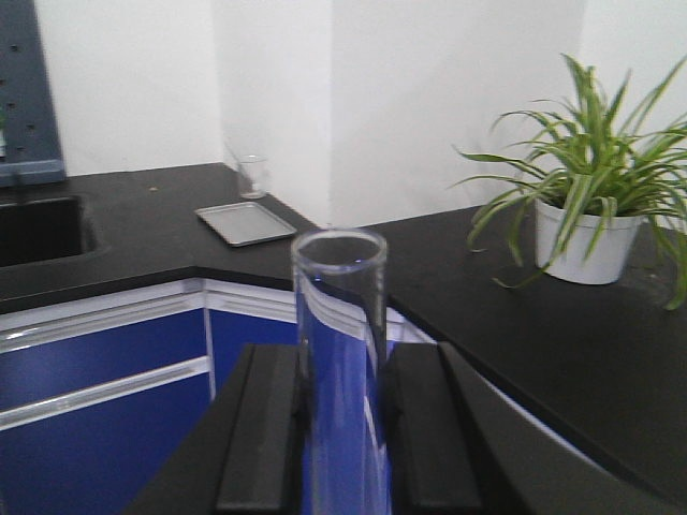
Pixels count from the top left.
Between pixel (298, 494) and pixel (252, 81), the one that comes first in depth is pixel (298, 494).
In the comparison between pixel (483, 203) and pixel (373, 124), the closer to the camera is pixel (373, 124).
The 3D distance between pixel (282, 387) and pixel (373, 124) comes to 101 centimetres.
